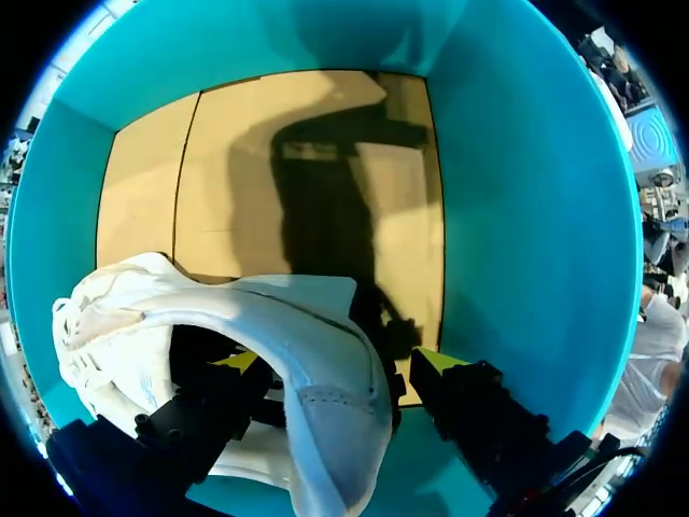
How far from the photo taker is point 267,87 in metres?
0.14

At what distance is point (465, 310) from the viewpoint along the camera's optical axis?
0.399 ft

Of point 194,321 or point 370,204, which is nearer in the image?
point 194,321

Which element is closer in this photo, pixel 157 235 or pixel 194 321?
pixel 194 321

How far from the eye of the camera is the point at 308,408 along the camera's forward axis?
47 millimetres

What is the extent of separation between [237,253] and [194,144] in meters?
0.11

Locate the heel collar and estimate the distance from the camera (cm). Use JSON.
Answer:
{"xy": [324, 377], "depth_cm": 5.7}

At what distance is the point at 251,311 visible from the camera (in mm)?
68

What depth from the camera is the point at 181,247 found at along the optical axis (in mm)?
145

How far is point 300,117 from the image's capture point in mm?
146

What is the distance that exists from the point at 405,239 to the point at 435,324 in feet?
0.22

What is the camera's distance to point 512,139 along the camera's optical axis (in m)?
0.07

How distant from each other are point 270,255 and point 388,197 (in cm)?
8.9

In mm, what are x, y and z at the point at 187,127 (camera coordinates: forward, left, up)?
(142, 139, 123)

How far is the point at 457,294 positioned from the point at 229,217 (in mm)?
164

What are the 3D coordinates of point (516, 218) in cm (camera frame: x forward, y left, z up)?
(7.7, -7.6, 2.0)

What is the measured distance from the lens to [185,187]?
144 mm
